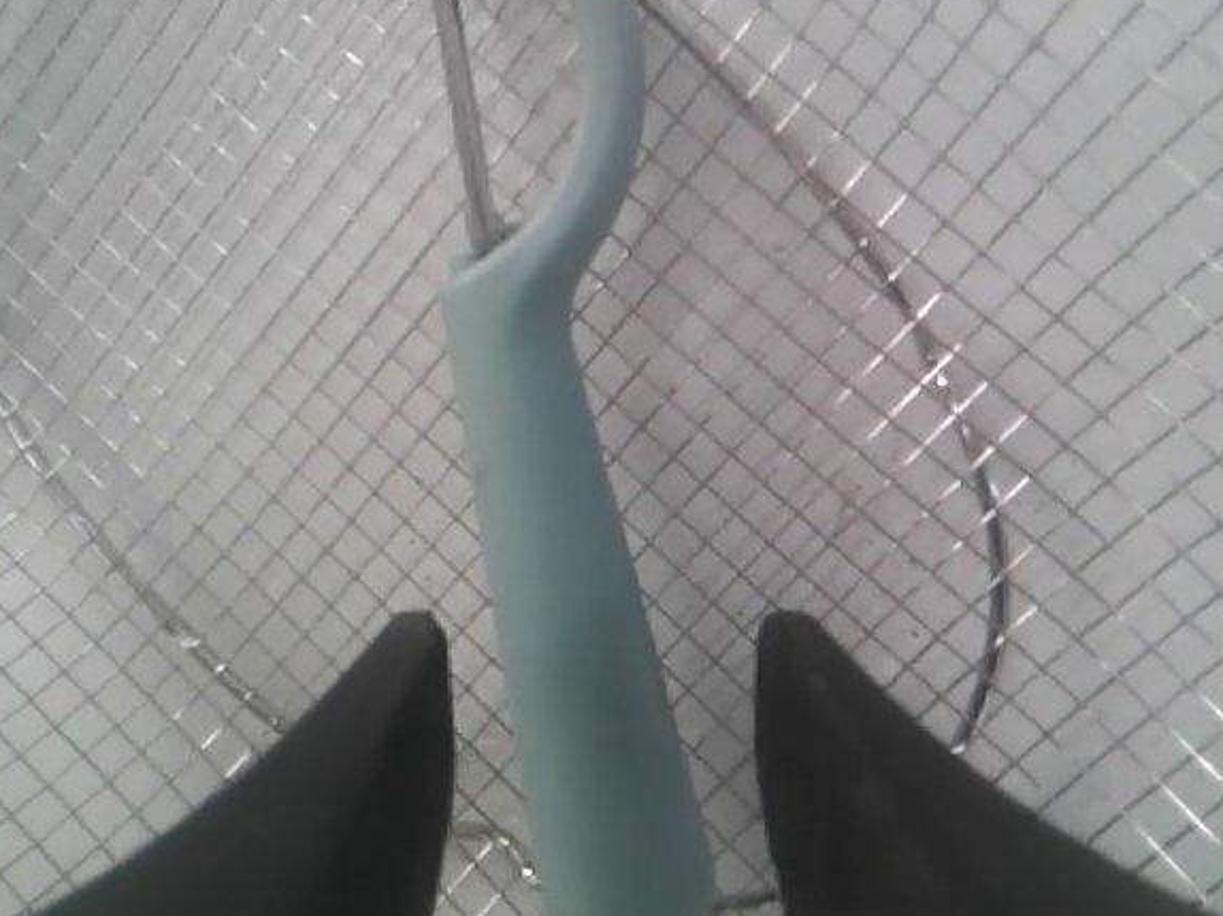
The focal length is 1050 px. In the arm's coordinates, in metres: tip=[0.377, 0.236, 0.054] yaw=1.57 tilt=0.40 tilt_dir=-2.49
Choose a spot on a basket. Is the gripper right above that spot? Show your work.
Basket: pixel (167, 226)
Where the gripper would land: (665, 648)
Offset right in the image ≈ -0.087 m
Offset up in the image ≈ 0.066 m
Image right, in the arm's axes = (cos(yaw), sin(yaw)) = (cos(1.57), sin(1.57)) = (0.001, 1.000)
Image up, in the arm's axes = (-sin(yaw), cos(yaw)) = (-1.000, 0.001)
Move = offset right × image right + offset up × image up = -0.087 × (0.001, 1.000) + 0.066 × (-1.000, 0.001) = (-0.066, -0.087) m
Target = tip + move = (0.377, 0.236) + (-0.066, -0.087) = (0.311, 0.149) m
Length of the move = √((-0.066)² + (-0.087)²) = 0.109 m
Lined up (within 0.02 m)? 0.109 ≥ 0.02, so no
